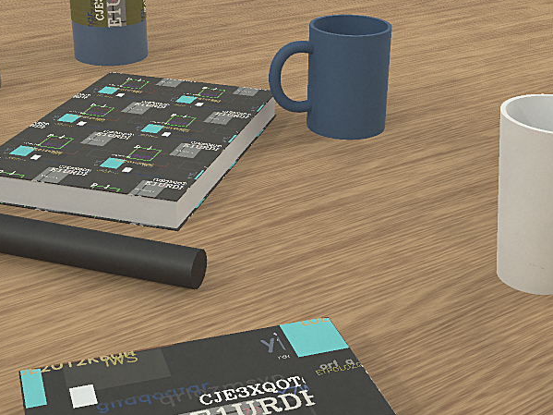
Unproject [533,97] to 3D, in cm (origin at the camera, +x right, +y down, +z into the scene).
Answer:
(15.7, -6.7, 57.2)

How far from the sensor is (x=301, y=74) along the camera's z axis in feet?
3.12

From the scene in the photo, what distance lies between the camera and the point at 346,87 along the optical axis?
0.77 m

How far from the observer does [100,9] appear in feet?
3.08

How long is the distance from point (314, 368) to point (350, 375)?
1.8 centimetres

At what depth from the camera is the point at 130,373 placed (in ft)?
1.50

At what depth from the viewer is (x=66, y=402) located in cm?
43.6

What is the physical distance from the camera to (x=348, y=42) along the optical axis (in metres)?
0.76

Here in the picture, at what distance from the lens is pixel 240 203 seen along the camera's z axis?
68.0cm

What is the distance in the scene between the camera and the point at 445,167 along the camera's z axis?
0.74 m

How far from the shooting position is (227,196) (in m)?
0.69

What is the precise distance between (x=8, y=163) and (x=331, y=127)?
10.44 inches

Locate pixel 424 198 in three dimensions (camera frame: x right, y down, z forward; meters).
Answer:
(0.109, -0.007, 0.692)

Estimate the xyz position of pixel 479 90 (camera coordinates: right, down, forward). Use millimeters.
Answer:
(198, -114, 915)
